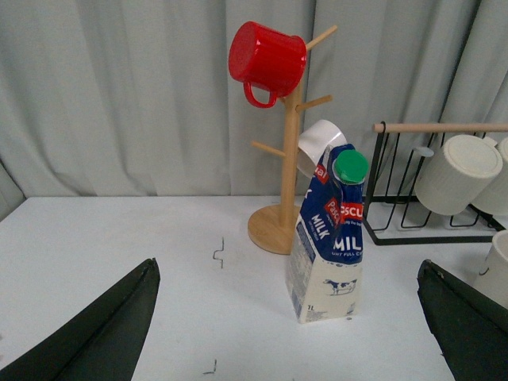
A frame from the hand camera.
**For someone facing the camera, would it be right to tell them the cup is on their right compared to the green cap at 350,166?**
Yes

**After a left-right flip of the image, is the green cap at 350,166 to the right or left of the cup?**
Left

